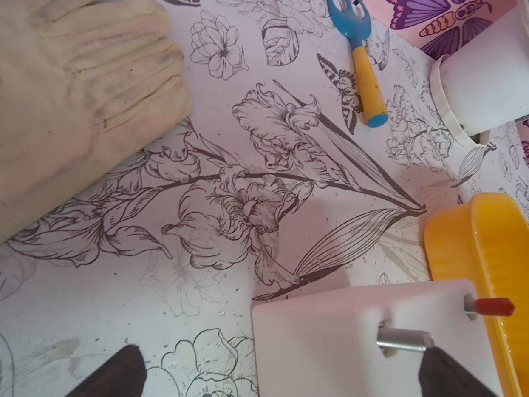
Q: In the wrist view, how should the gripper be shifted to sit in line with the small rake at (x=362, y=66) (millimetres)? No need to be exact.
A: right by 98 mm, then up by 68 mm
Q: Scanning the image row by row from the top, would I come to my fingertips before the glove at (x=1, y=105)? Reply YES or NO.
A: NO
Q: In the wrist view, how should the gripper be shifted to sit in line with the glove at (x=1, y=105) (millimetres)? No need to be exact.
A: left by 157 mm, then up by 61 mm
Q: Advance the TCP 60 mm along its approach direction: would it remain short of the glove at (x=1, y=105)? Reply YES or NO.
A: YES
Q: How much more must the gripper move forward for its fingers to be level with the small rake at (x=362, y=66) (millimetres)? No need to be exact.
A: ~329 mm
